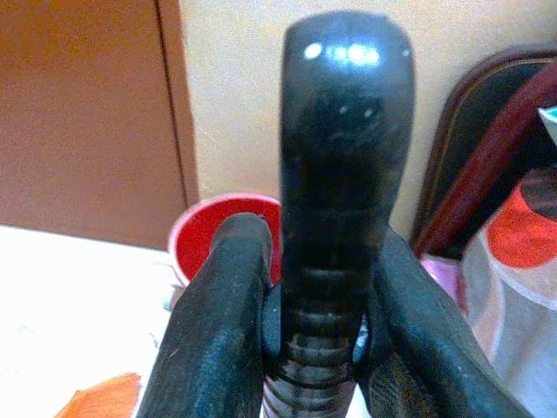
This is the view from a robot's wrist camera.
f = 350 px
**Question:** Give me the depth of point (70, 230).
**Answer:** ~37.1 inches

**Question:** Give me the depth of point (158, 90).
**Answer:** ~24.2 inches

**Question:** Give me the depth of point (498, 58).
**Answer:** ~17.7 inches

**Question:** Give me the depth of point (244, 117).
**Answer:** ~24.6 inches

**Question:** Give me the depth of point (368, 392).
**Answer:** ~2.7 inches

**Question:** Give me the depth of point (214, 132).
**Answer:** ~25.9 inches

